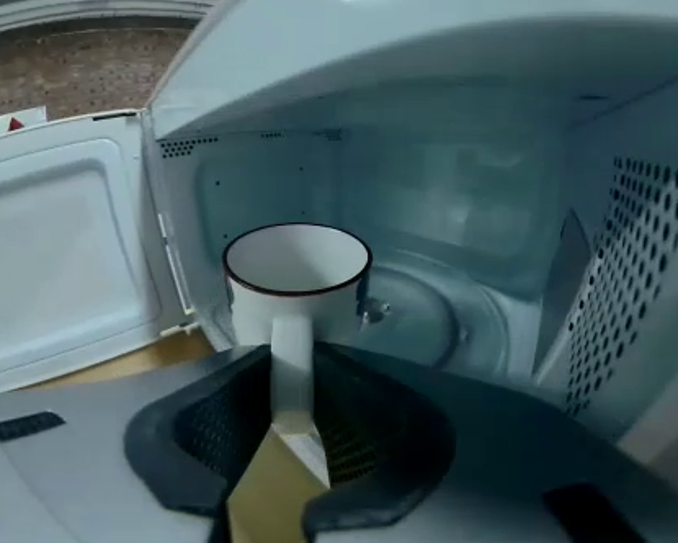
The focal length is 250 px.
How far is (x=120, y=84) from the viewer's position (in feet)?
4.531

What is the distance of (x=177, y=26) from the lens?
1.476m

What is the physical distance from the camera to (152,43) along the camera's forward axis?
139.7 cm

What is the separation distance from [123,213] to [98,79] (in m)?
2.900

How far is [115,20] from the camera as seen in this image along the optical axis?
988 mm

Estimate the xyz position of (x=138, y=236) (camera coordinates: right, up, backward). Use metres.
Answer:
(-0.186, 0.026, -0.182)

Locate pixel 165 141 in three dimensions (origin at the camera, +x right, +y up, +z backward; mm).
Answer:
(-149, 110, -161)

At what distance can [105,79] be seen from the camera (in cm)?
124.8

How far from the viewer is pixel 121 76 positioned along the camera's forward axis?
4.436ft

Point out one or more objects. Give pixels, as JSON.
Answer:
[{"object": "white enamel cup", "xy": [296, 270]}, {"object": "microwave door", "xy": [22, 249]}, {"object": "open microwave", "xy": [477, 54]}]

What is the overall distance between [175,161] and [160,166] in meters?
0.015

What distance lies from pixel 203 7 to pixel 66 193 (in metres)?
3.098

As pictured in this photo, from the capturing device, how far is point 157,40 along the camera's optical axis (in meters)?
1.412

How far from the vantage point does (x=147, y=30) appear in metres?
1.284
